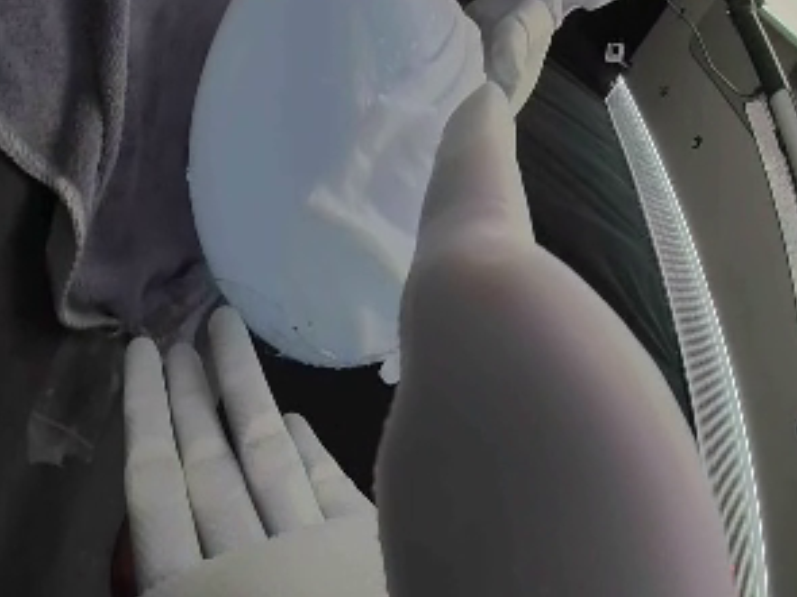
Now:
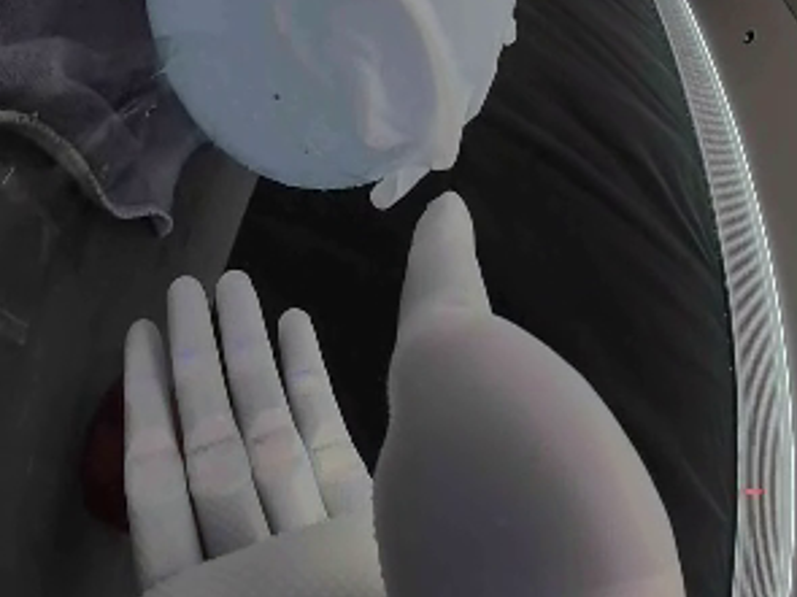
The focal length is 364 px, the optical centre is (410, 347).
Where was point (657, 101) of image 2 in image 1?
[614, 213]
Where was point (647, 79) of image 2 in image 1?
[604, 193]
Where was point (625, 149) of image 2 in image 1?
[584, 264]
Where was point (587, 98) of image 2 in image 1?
[548, 219]
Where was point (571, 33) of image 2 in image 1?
[533, 158]
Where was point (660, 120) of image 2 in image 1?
[617, 231]
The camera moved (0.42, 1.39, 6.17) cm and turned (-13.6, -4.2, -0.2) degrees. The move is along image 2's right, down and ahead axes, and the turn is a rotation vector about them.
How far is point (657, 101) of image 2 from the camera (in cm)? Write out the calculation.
In image 1: (614, 213)
Lens distortion: too large to triangulate
Estimated depth: about 121.3 cm
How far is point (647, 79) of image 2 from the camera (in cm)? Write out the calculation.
In image 1: (604, 193)
Lens distortion: too large to triangulate
Estimated depth: about 122.6 cm
